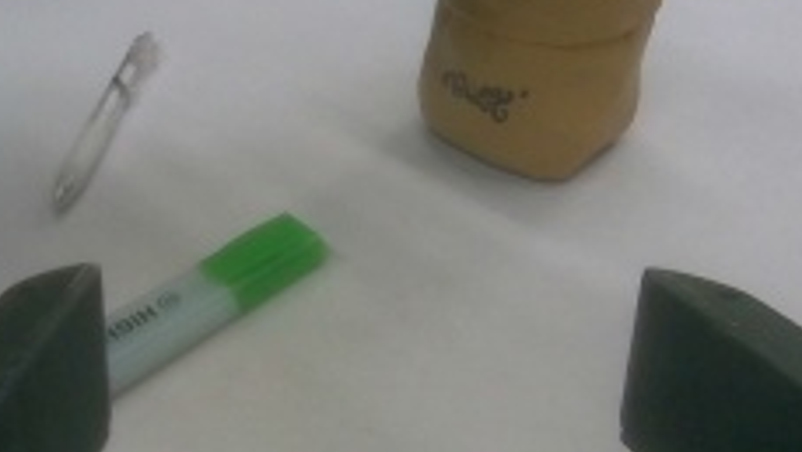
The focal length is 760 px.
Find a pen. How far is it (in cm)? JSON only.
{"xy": [176, 317], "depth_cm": 24.3}
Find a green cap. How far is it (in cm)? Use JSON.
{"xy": [278, 250], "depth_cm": 26.2}
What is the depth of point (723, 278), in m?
0.248
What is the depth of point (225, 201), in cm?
30.7
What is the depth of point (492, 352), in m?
0.236
